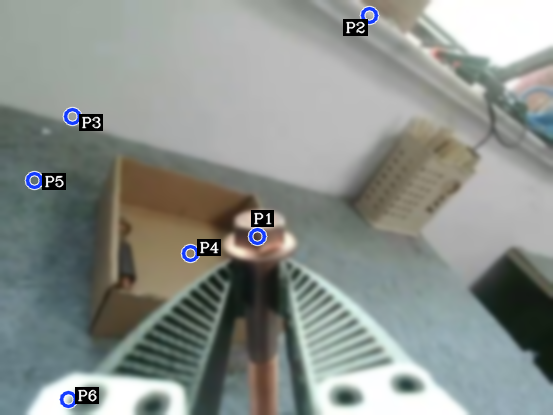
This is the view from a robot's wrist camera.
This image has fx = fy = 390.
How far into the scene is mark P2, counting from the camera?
The camera is 0.503 m from mark P2.
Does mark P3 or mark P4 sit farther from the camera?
I'd go with mark P3.
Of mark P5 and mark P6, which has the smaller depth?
Mark P6 is closer.
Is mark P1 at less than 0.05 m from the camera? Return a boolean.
False
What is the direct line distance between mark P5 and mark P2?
That's roughly 0.431 m.
